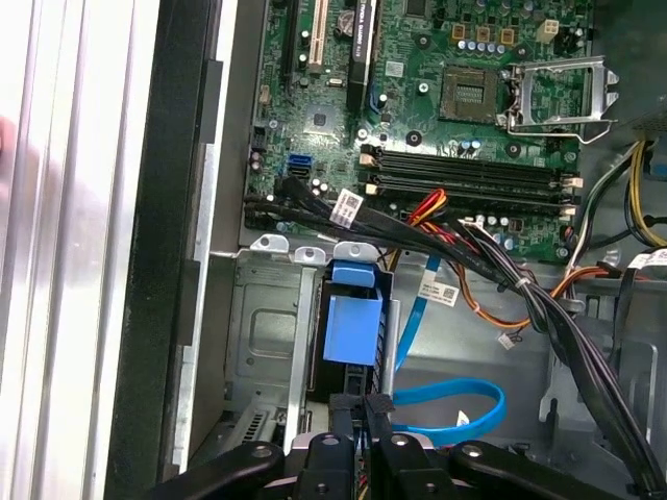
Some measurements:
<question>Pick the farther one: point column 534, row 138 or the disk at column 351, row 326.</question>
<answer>point column 534, row 138</answer>
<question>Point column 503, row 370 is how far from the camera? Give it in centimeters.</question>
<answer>32.2 cm</answer>
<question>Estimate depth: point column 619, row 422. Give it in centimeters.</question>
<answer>19.5 cm</answer>
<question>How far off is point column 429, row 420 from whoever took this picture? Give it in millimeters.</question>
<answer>321 mm</answer>
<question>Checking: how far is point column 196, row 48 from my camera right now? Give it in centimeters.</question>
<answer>15.1 cm</answer>
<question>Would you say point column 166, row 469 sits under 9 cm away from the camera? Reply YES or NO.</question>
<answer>NO</answer>
